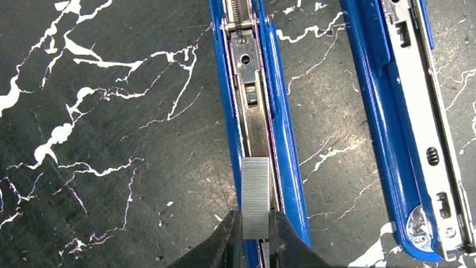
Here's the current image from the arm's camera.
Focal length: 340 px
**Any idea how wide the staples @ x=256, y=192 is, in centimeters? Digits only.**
1.2

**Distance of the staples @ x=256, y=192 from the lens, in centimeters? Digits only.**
14.5

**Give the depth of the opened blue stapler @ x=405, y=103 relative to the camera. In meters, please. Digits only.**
0.151

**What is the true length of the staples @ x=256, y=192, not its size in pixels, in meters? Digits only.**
0.035

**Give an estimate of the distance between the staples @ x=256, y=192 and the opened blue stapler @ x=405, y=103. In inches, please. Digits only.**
3.0

